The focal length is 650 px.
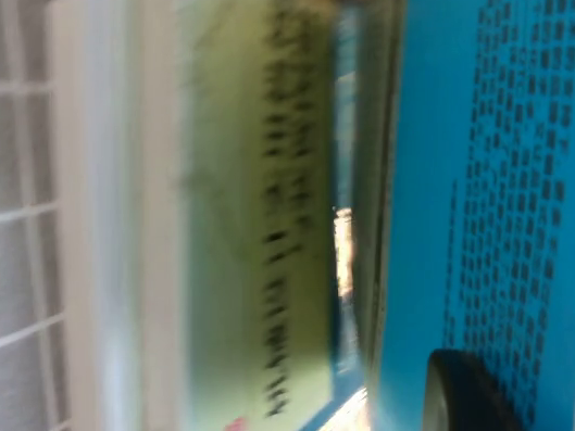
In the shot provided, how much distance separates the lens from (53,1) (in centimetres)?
22.7

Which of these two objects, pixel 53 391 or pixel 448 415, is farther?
pixel 53 391

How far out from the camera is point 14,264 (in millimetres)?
224

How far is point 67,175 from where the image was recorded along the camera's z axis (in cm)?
23.3

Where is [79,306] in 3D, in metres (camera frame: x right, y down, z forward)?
(-0.076, 0.034, 0.239)

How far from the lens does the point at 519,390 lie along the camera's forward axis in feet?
0.315

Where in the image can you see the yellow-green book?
(257, 238)

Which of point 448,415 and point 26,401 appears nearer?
point 448,415

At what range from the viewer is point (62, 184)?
23.6 centimetres

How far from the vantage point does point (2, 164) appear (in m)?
0.219

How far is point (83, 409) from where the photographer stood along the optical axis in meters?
0.246

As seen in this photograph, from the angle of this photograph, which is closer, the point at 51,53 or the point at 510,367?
the point at 510,367

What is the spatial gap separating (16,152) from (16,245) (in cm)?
3.2

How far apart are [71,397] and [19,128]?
102 millimetres

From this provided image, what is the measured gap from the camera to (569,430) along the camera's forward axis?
0.278ft

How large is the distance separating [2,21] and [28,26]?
0.011 metres

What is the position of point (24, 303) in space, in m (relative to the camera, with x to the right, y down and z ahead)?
(-0.092, 0.031, 0.229)

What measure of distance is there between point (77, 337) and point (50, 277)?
25 mm
